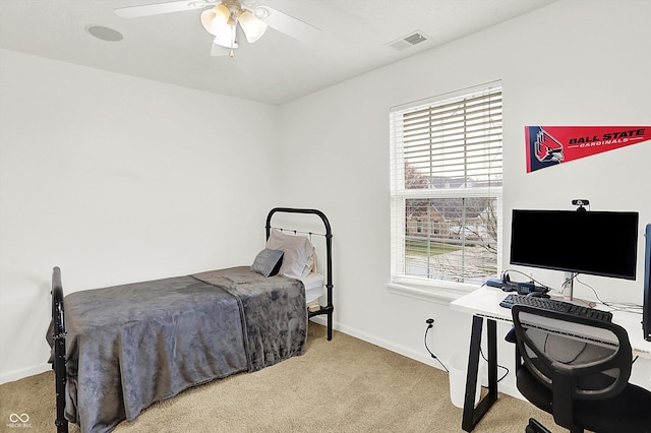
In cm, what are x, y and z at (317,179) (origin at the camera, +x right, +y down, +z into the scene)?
(-8, -41, 391)

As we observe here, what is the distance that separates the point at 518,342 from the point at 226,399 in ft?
6.34

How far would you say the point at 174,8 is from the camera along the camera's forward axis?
5.79 feet

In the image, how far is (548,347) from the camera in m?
1.58

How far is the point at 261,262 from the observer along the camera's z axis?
3.54 meters

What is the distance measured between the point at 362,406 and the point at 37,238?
9.42 ft

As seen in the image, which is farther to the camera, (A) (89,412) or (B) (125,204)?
(B) (125,204)

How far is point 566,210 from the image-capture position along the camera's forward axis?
2.09 m

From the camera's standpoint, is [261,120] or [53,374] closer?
[53,374]

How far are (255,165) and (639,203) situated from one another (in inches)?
138

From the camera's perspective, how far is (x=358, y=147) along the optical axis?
135 inches

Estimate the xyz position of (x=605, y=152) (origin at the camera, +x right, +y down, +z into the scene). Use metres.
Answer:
(1.63, -0.37, 2.05)

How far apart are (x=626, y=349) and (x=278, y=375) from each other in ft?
7.34

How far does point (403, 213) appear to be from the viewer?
125 inches

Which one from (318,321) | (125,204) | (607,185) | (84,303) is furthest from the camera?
(318,321)

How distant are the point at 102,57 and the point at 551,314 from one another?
3.56 metres

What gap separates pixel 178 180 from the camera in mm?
3643

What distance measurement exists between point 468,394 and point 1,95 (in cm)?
396

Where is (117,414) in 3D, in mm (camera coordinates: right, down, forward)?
(-1320, 1255, 2234)

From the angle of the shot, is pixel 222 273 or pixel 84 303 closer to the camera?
pixel 84 303

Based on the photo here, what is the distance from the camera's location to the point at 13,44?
2.64m

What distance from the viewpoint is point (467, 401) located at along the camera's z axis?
2.09 metres

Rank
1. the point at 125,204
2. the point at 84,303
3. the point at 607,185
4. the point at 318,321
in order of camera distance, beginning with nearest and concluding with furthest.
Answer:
the point at 607,185 → the point at 84,303 → the point at 125,204 → the point at 318,321
